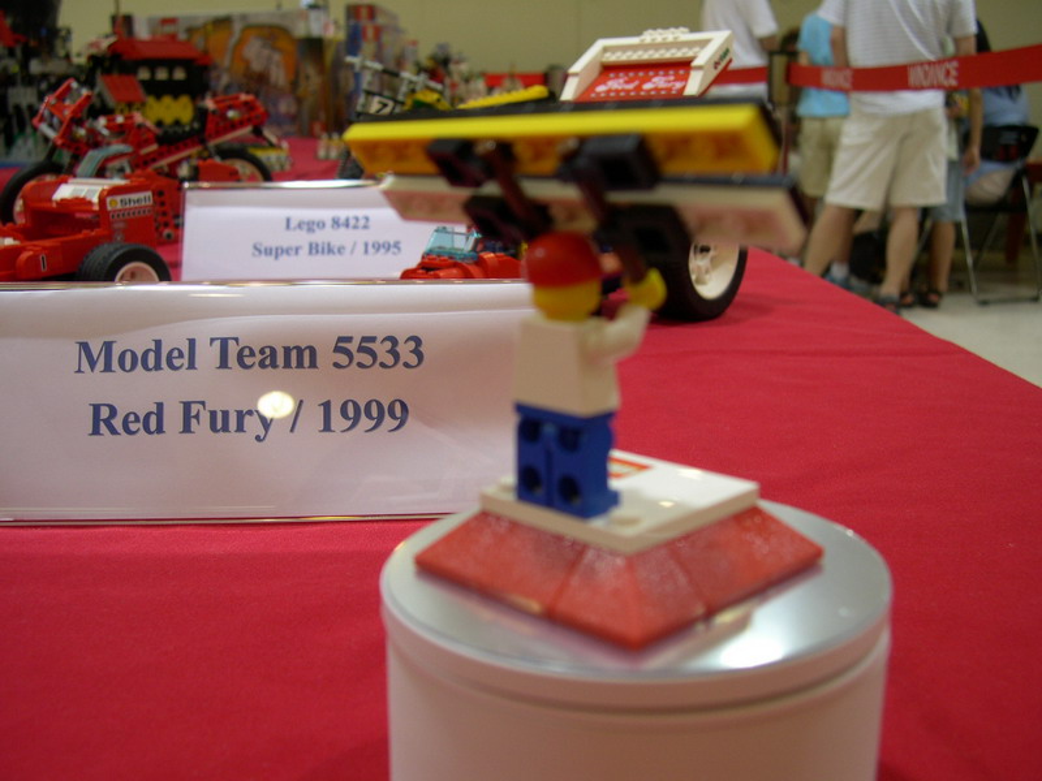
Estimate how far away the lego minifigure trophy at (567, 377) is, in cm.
18.5
